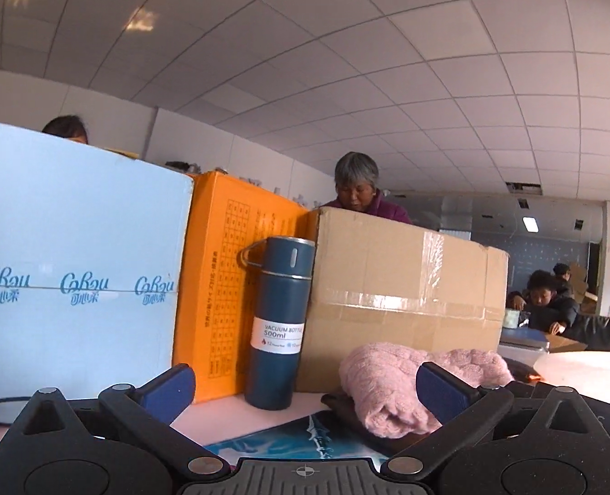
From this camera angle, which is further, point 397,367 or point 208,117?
point 208,117

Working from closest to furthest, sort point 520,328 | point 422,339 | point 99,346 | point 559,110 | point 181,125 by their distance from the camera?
point 99,346
point 422,339
point 520,328
point 559,110
point 181,125

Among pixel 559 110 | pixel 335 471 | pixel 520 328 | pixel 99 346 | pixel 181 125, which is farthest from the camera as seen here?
pixel 181 125

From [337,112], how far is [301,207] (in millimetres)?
3331

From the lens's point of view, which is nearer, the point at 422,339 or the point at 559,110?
the point at 422,339

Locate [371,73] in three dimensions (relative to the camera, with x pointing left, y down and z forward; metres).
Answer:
(-0.565, -1.528, 2.651)

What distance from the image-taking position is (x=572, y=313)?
1.25 metres

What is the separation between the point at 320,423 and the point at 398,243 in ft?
0.98

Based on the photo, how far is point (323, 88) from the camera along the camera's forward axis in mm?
3063

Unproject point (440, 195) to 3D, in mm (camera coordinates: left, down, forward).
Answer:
(-2425, -969, 5772)

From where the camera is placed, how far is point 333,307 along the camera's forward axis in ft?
1.61

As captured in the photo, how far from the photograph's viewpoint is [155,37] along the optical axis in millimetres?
2286

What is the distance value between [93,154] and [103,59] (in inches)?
131.99

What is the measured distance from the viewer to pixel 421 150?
4.09 m

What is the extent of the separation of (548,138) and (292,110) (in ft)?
9.28

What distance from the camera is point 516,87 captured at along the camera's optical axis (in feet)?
7.23

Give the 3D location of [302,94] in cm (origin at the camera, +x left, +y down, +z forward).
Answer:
(2.7, -156.9, 324.1)

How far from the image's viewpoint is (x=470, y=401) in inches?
3.54

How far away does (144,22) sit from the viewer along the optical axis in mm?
2047

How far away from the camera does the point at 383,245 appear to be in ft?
1.71

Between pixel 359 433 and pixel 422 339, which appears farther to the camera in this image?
pixel 422 339

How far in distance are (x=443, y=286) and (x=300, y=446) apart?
14.52 inches

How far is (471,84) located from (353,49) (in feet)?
3.40
